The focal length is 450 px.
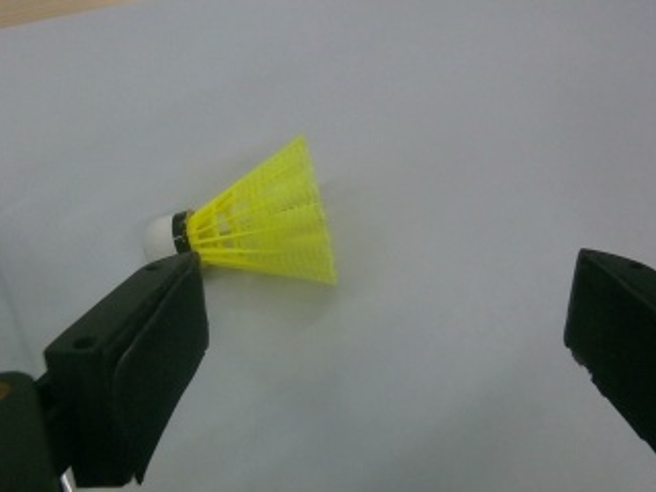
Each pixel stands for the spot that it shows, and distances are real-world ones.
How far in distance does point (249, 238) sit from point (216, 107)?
3.99 inches

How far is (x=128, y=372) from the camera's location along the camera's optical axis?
0.067m

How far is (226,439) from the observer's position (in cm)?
18.1

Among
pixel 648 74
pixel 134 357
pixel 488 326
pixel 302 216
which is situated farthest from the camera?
pixel 648 74

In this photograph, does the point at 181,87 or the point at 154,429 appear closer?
the point at 154,429

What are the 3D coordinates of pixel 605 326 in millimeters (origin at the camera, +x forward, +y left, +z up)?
(81, -52, -15)

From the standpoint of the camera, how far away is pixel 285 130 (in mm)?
247

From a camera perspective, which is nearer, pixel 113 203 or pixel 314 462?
pixel 314 462

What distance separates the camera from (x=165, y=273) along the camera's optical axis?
0.282ft

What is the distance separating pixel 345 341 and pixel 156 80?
174 millimetres

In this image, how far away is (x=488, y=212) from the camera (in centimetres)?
24.5

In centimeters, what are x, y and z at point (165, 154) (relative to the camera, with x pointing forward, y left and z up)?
(22.9, 8.3, 4.7)

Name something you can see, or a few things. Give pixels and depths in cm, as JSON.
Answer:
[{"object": "yellow shuttlecock", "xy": [261, 218], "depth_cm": 17.7}]

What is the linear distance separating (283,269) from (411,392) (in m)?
0.080

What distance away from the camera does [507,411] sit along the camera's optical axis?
20.2 cm

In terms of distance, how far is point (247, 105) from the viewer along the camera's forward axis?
25.0 centimetres

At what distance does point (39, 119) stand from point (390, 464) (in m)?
0.234

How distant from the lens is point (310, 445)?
0.605 ft
